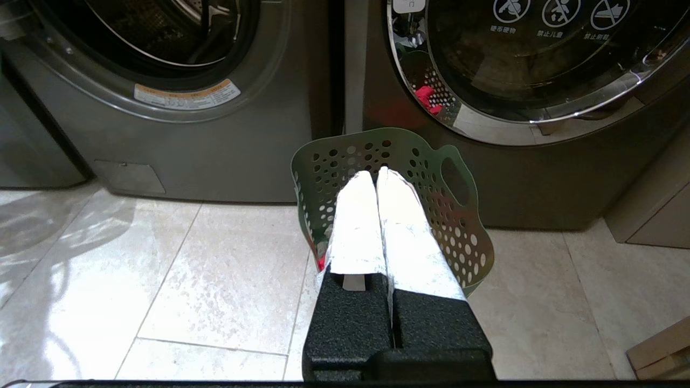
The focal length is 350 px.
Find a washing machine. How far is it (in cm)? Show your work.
Location: (180, 84)
Endpoints: (40, 101), (330, 101)
Apparent size = 330 − 40 = 290 px
True size ≈ 63.2 cm
Distance = focal length × true size ÷ apparent size = 350 × 63.2 ÷ 290 = 76.3 cm
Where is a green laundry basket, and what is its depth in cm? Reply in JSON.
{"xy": [329, 158], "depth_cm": 72.9}
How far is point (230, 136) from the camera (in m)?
0.793
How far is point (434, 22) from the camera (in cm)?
56.2
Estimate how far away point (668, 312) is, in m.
0.775
